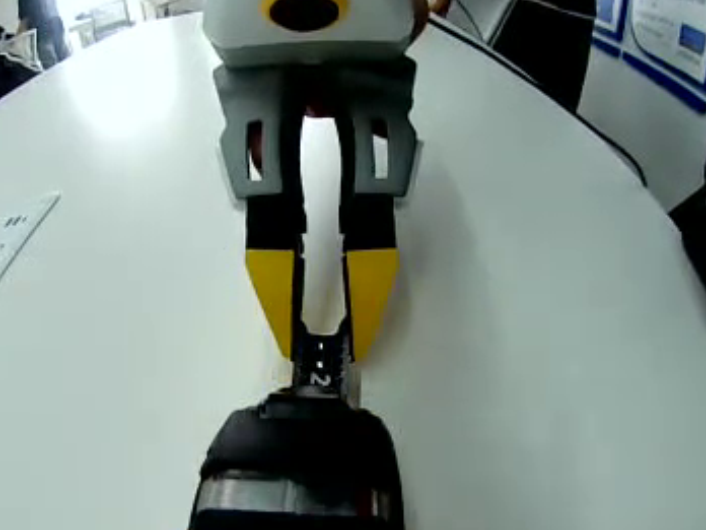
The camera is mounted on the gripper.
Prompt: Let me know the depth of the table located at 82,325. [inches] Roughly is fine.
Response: 8 in

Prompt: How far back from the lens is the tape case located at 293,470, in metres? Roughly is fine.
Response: 0.07 m

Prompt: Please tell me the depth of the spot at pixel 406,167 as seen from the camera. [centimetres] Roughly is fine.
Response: 17 cm

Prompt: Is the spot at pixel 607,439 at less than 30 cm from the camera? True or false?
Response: true

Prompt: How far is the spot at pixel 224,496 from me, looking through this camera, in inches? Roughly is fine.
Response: 3 in

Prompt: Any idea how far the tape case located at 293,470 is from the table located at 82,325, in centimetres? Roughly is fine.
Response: 19 cm

